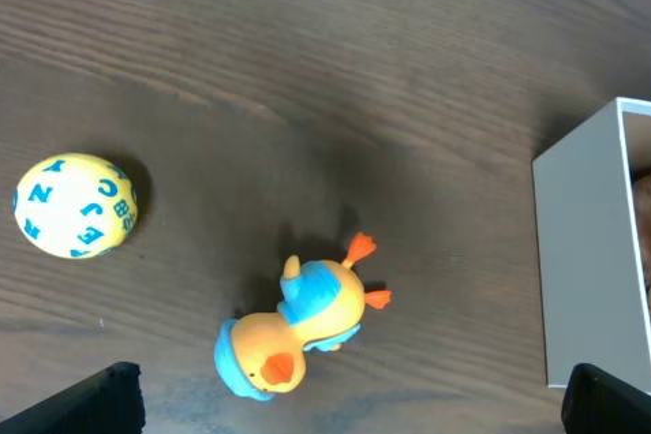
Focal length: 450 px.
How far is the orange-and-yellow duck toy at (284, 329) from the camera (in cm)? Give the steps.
True span ≈ 12.3 cm
Edges: (227, 383), (375, 246)
Span in the image = √((375 − 227)² + (383 − 246)²) = 202 px
Depth = focal length × true span ÷ span in the image = 450 × 12.3 ÷ 202 = 27.4 cm
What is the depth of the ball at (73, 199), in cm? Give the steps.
True span ≈ 6.2 cm
Edges: (66, 155), (84, 258)
Span in the image = √((84 − 66)² + (258 − 155)²) = 105 px
Depth = focal length × true span ÷ span in the image = 450 × 6.2 ÷ 105 = 26.6 cm
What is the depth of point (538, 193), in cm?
37.0
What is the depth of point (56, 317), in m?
0.285
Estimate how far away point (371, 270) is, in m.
0.331
